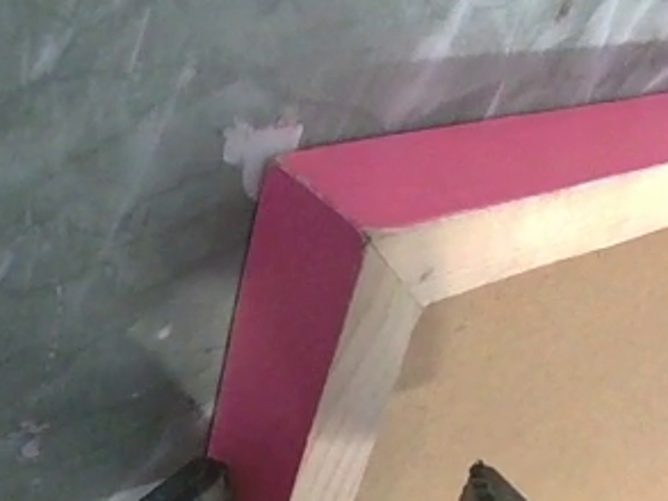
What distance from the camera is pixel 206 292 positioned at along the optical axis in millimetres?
133

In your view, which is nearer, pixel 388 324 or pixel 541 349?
pixel 388 324

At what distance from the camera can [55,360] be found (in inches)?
4.81

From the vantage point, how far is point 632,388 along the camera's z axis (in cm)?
23.2

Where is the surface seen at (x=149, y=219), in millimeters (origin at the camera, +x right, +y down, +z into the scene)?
(-22, -3, 119)

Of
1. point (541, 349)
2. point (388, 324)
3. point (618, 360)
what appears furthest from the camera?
point (618, 360)

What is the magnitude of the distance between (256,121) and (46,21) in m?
0.03

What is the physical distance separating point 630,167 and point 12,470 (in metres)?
0.10

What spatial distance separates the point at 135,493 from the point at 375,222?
5.9 cm

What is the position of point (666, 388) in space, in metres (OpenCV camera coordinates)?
(0.086, 0.036, 0.248)

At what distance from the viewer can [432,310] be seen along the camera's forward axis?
15.2 cm

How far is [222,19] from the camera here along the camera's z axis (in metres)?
0.11

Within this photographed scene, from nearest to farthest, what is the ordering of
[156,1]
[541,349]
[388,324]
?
[156,1], [388,324], [541,349]

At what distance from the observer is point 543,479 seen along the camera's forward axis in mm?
229

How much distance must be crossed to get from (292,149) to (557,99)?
54 millimetres

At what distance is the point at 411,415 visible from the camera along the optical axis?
16.6cm

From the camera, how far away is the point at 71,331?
0.12 meters

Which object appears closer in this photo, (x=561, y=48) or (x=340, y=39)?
(x=340, y=39)

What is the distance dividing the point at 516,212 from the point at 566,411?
92mm

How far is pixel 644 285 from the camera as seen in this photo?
20.2 cm

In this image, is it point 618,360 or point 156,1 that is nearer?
point 156,1

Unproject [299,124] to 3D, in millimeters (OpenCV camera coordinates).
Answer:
(-4, -16, 127)

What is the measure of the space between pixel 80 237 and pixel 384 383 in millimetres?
47
